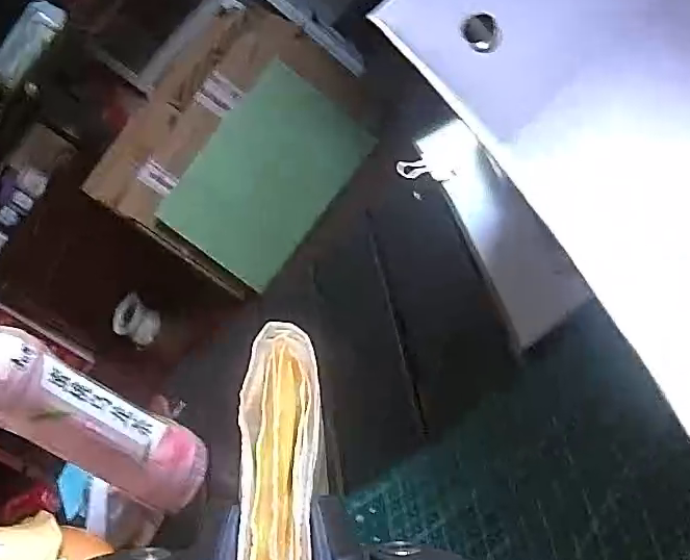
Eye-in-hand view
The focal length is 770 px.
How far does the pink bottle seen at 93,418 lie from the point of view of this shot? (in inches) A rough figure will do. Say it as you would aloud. Nineteen inches.
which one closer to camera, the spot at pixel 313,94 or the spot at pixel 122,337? The spot at pixel 313,94.
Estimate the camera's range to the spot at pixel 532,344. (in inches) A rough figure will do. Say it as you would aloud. Fourteen inches.
